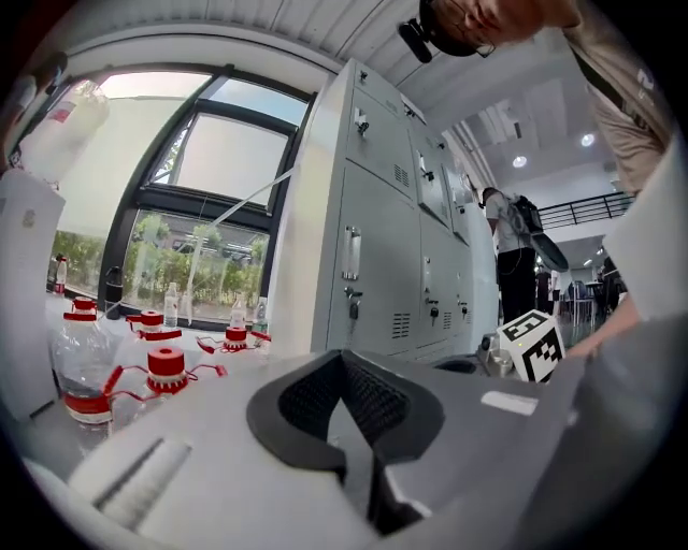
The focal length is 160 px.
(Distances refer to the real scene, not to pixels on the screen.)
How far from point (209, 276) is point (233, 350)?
0.609 meters

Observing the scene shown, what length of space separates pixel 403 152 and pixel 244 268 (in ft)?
3.159

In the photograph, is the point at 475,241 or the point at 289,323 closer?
the point at 289,323

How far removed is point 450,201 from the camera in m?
0.663

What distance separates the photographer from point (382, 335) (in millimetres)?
343

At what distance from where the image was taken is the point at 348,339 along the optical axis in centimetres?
29.6

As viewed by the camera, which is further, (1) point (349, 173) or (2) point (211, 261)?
(2) point (211, 261)

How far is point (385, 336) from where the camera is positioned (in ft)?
1.146

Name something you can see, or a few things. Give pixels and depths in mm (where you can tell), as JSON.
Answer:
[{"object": "lockers", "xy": [386, 248], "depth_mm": 373}, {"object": "person", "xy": [517, 258]}]

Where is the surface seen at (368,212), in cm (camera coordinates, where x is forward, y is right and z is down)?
(35.3, 5.9, -13.8)

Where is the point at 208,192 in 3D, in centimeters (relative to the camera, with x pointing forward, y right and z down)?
(70.7, -75.6, -45.3)

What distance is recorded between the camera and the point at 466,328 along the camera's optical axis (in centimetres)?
65.9

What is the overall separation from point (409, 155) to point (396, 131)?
10.9 cm

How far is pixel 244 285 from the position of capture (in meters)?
0.853

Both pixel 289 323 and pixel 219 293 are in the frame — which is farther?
pixel 219 293

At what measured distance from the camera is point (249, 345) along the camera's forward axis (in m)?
0.452

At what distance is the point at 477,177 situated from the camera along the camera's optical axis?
4209mm

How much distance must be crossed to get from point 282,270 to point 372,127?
56.3 centimetres
